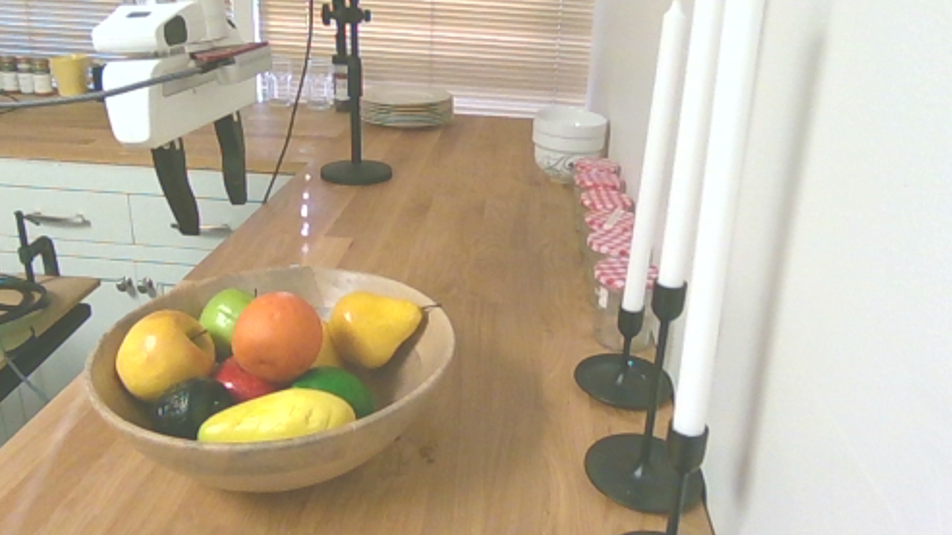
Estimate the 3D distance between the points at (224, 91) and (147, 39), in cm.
13.1
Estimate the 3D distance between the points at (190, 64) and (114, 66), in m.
0.073
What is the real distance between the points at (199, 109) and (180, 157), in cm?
5.0
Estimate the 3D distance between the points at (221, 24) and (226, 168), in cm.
16.1
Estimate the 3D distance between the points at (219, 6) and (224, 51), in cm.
6.6
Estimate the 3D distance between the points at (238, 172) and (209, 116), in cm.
8.3
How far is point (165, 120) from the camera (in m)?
0.650
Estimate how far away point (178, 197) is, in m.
0.697
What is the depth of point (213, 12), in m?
0.677
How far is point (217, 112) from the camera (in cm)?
72.9
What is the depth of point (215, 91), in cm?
72.6
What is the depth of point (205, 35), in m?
0.671
